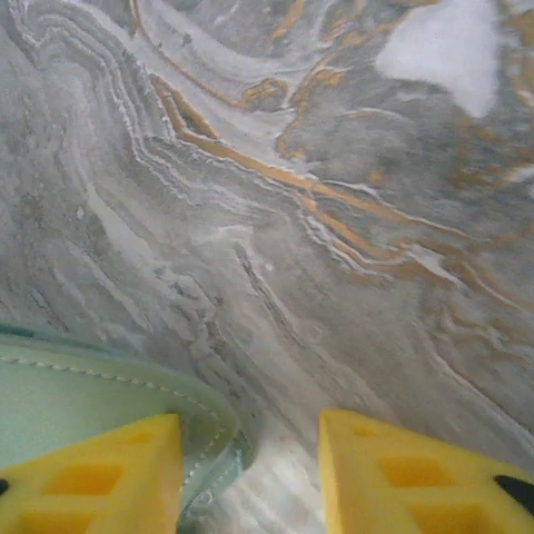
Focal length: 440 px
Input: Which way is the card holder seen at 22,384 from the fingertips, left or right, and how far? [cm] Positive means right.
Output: -4.3
